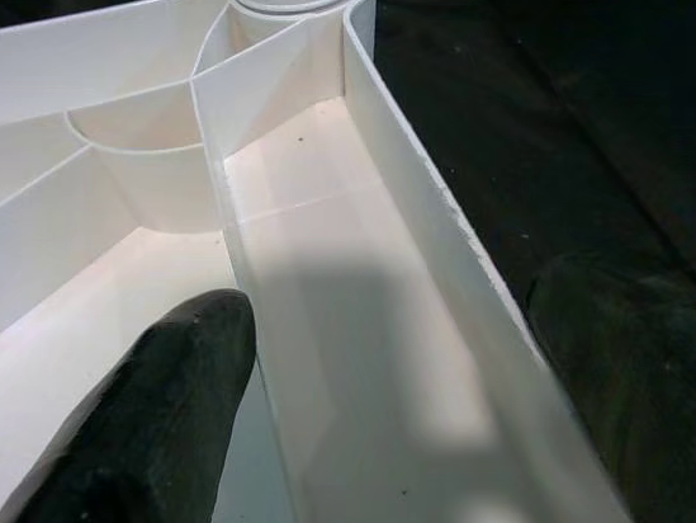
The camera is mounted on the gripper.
The estimated depth of point (344, 265) from the camera is 18.0 cm.
The estimated depth of point (647, 349) from the camera is 7.0 cm.
The estimated depth of point (374, 264) from the camera is 17.7 cm.
The estimated depth of point (370, 201) from the camera is 19.6 cm.
